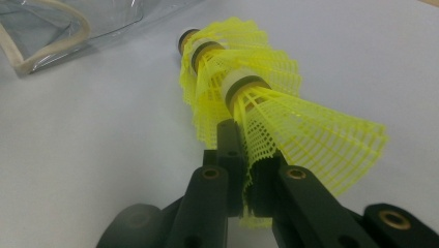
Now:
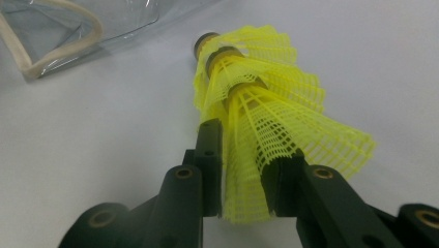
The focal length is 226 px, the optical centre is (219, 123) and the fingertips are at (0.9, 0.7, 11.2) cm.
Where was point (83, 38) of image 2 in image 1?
[72, 36]
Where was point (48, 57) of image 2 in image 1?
[39, 53]
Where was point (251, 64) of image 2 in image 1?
[233, 57]
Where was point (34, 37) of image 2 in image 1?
[26, 36]
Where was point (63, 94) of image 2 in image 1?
[53, 88]
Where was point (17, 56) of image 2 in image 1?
[9, 53]
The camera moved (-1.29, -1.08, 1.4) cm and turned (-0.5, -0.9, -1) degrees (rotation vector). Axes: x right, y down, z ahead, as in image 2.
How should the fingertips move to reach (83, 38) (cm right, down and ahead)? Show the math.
Same point in image 1: (72, 36)
Lens distortion: small
Without the rotation = (72, 36) rotated by (0.5, 0.9, 1) degrees = (78, 32)
Shift in y = 32 − 38 = -6 px, too small to triangulate
Estimated depth ≈ 18.7 cm
Right of the camera ≈ -11.4 cm
Down from the camera ≈ -7.1 cm
Offset = (right, down, depth) − fingertips = (-11.4, -7.1, 18.7) − (0.9, 0.7, 11.2) = (-12.3, -7.8, 7.5) cm
Between the fingers? no
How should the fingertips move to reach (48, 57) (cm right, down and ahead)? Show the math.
Same point in image 1: (39, 53)
Lens distortion: small
Without the rotation = (39, 53) rotated by (0.5, 0.9, 1) degrees = (45, 49)
Shift in y = 49 − 57 = -8 px, too small to triangulate
Estimated depth ≈ 17.7 cm
Right of the camera ≈ -13.6 cm
Down from the camera ≈ -5.3 cm
Offset = (right, down, depth) − fingertips = (-13.6, -5.3, 17.7) − (0.9, 0.7, 11.2) = (-14.5, -6.0, 6.5) cm
Between the fingers? no
